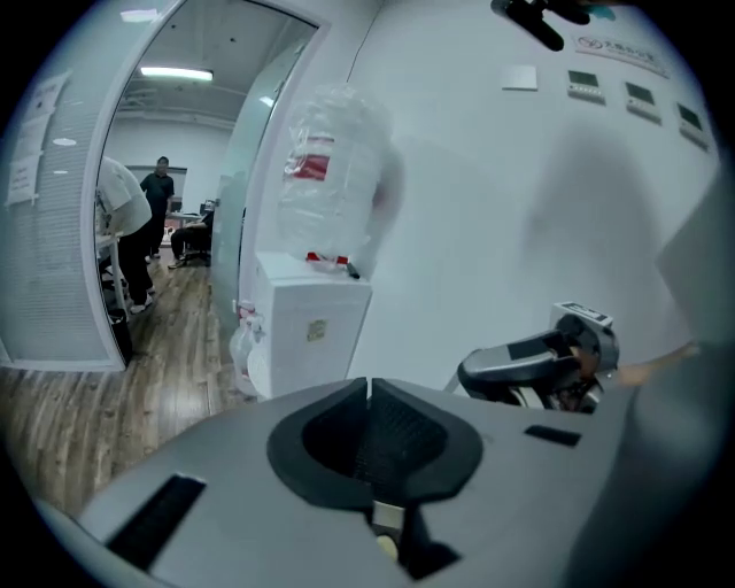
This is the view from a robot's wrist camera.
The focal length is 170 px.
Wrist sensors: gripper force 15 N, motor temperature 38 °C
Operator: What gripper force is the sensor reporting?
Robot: 15 N
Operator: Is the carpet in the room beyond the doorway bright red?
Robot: There is no red carpet there; the floor is brownish-grey with a wood-plank look.
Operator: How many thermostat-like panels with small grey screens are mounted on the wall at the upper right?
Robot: Three panels
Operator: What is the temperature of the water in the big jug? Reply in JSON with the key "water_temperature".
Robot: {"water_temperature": "can't tell from the photo"}
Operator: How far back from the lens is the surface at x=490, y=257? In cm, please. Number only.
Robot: 29.5
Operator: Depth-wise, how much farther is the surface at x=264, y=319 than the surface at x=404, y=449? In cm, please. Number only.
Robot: 31.9
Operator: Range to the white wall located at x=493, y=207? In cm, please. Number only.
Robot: 28.1
